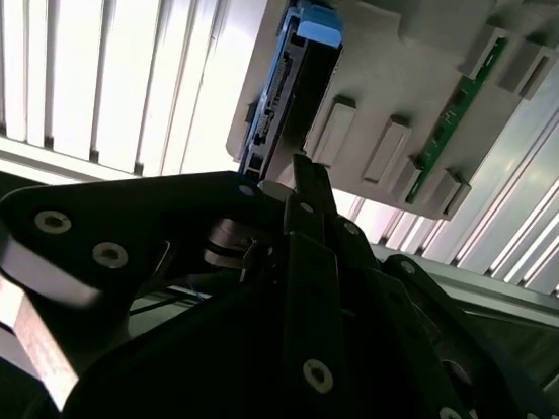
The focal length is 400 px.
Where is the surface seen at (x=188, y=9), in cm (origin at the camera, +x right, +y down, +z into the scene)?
(-6.6, -14.6, 28.9)

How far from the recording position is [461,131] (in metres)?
0.323

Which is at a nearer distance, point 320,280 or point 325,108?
point 320,280

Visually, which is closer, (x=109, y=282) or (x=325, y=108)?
(x=109, y=282)

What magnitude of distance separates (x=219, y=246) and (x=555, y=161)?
13.58 inches

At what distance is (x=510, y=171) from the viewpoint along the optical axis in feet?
1.142

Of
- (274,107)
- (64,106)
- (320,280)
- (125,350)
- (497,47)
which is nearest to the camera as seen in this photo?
(125,350)

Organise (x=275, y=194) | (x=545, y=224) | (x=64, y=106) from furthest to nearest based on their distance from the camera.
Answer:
(x=545, y=224) > (x=64, y=106) > (x=275, y=194)

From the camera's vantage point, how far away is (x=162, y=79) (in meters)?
0.316

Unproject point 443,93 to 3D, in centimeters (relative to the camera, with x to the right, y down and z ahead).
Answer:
(12.6, -8.9, 30.8)

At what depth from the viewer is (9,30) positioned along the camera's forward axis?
0.982 ft

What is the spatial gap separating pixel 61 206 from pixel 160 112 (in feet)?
0.869

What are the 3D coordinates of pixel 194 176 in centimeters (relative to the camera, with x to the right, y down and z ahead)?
(-2.4, -0.9, 11.4)

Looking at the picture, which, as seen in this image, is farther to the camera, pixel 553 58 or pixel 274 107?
pixel 553 58

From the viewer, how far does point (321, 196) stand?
0.141 meters

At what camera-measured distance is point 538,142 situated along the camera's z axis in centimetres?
33.4

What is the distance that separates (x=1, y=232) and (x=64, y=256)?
0.015 meters

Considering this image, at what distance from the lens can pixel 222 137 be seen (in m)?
0.340

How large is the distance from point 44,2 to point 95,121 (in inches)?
3.65

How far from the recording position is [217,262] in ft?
0.373

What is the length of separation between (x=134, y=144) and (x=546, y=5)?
0.329 metres

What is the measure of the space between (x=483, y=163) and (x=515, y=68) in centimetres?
8.4

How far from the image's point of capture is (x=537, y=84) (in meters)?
0.281
